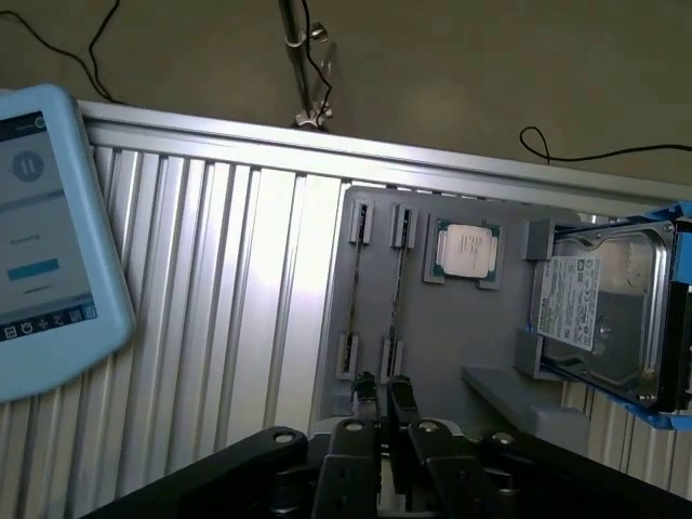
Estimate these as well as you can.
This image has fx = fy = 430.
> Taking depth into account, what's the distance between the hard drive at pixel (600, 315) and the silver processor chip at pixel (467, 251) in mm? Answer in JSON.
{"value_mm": 112}
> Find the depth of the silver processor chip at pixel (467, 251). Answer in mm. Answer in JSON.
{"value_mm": 347}
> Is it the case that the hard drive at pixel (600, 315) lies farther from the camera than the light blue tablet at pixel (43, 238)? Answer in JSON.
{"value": false}
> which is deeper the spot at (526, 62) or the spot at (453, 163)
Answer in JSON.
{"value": "spot at (526, 62)"}
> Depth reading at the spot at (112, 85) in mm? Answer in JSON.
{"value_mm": 1176}
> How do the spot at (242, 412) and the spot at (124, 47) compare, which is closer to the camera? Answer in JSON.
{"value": "spot at (242, 412)"}
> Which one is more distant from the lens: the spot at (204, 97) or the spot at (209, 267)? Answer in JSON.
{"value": "spot at (204, 97)"}
